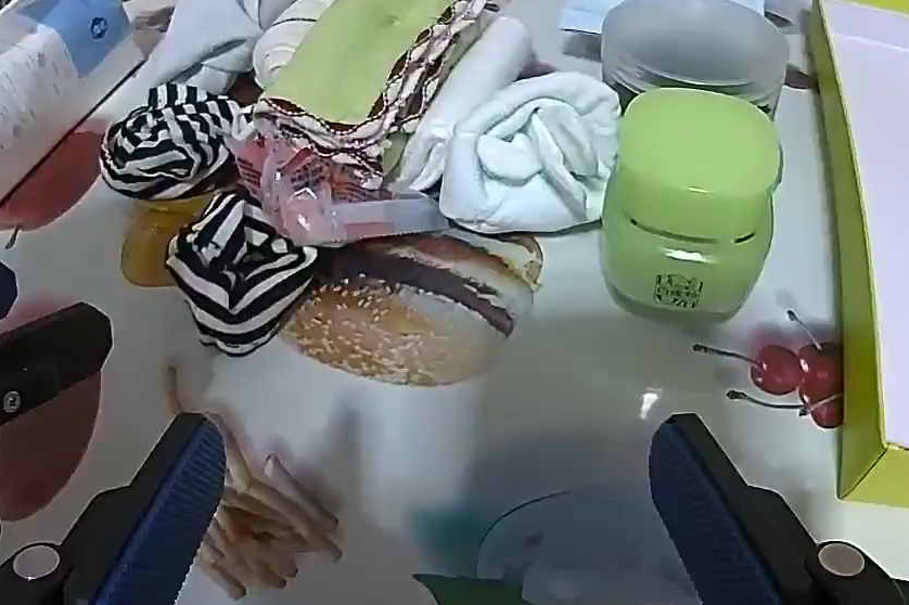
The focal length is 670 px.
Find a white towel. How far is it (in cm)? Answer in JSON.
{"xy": [534, 156], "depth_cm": 22.0}
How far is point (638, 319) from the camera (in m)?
0.210
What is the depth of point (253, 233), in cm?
22.9
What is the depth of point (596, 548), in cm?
16.1
